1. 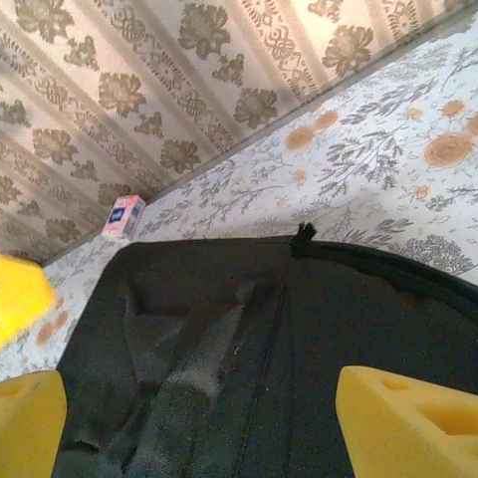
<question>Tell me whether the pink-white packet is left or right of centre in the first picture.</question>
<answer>left</answer>
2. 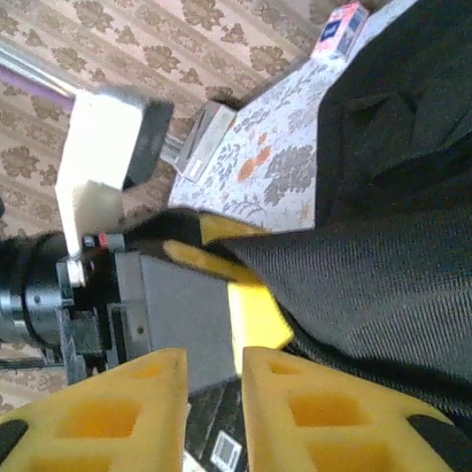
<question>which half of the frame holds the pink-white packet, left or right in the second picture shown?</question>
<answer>right</answer>
